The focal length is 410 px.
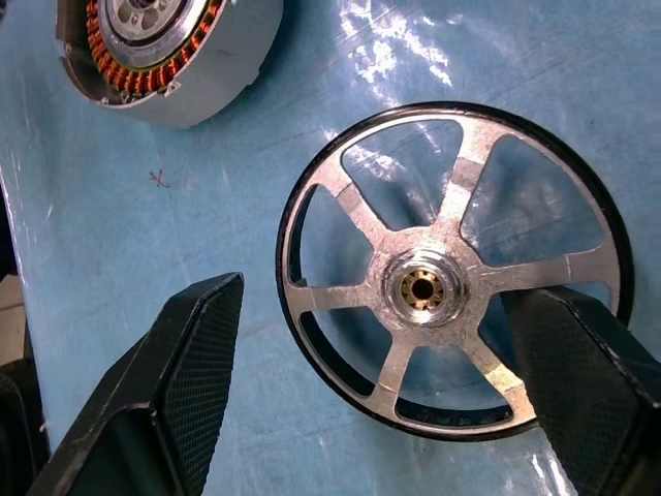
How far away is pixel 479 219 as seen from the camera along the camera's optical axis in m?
0.111

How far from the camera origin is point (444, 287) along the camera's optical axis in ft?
0.291

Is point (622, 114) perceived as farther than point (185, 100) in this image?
No

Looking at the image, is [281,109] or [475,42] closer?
[475,42]

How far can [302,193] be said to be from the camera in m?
0.096

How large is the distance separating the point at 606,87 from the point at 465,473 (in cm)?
10.7

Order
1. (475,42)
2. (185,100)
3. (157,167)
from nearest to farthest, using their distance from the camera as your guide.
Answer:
(475,42)
(185,100)
(157,167)

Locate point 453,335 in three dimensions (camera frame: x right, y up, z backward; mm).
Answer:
(29, -19, -91)

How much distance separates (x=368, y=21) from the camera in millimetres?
129

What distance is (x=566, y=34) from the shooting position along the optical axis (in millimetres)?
103

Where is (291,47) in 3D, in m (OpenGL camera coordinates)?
(-0.012, 0.071, -0.141)

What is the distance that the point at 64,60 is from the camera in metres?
0.154

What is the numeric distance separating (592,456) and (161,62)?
157mm

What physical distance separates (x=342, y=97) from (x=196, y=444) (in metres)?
0.107

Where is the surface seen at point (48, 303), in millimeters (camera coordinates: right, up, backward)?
(-139, -27, -203)

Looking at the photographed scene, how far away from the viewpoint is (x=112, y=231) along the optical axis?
181 mm

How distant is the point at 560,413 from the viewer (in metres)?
0.076

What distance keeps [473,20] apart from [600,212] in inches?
2.62

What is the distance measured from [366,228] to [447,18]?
2.89 inches

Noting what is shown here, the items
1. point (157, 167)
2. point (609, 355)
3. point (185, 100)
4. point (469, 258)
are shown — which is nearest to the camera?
point (609, 355)

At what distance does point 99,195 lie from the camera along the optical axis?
186mm

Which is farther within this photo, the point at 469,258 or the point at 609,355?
the point at 469,258

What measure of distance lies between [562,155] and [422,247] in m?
0.034
